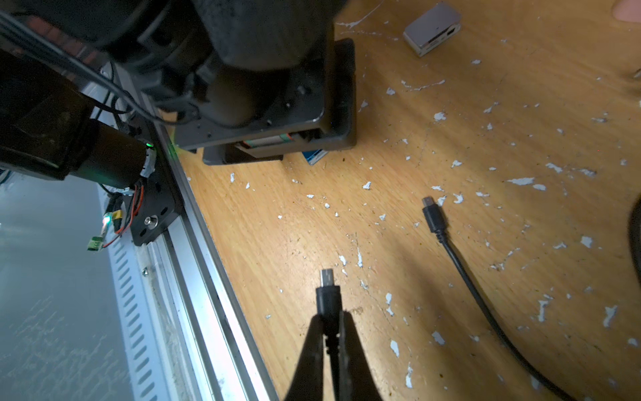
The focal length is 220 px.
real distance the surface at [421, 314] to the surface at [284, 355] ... 11.2 centimeters
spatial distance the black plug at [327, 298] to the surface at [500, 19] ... 25.3 centimeters
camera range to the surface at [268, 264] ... 20.9 centimeters
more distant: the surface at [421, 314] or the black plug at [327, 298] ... the surface at [421, 314]
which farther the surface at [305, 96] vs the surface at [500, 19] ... the surface at [500, 19]
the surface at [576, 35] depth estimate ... 16.6 centimeters
